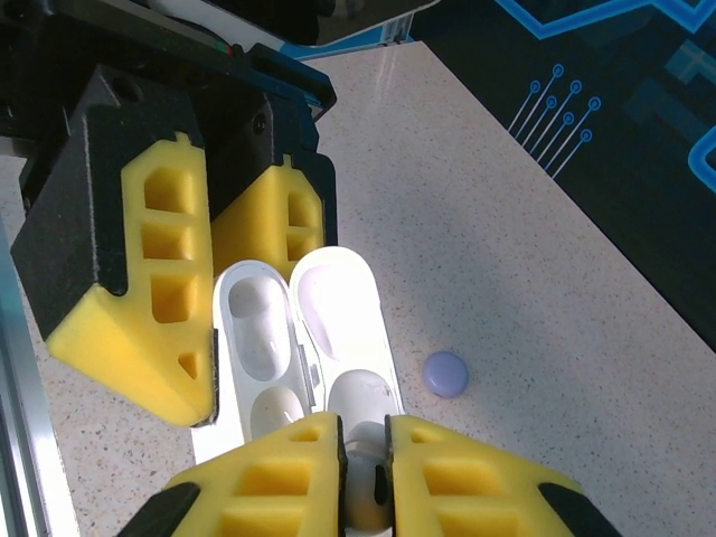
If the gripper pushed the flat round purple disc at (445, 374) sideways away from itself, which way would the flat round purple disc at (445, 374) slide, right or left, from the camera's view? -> right
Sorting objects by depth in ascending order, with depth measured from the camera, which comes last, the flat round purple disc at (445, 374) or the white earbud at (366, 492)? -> the flat round purple disc
